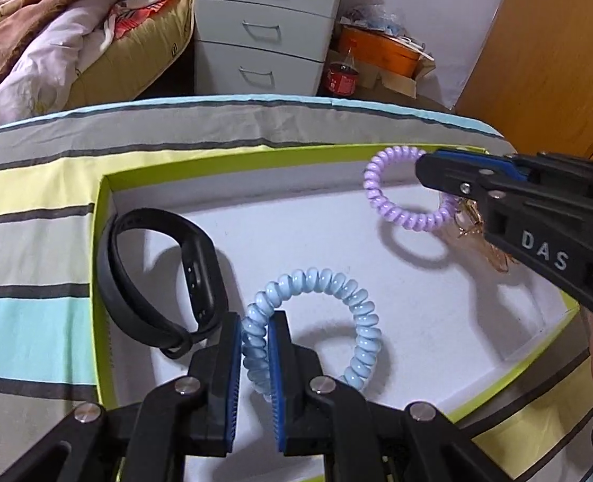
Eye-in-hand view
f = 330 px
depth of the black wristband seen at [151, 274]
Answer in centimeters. approx. 14.8 centimeters
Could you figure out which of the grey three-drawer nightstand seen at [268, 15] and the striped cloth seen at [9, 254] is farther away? the grey three-drawer nightstand
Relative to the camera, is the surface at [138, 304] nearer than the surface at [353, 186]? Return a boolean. true
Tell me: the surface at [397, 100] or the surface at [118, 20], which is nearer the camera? the surface at [118, 20]
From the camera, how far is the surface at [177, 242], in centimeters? approx. 16.0 centimeters
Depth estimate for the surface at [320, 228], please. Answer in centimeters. approx. 18.6 centimeters
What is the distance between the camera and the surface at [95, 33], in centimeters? approx. 48.8 centimeters
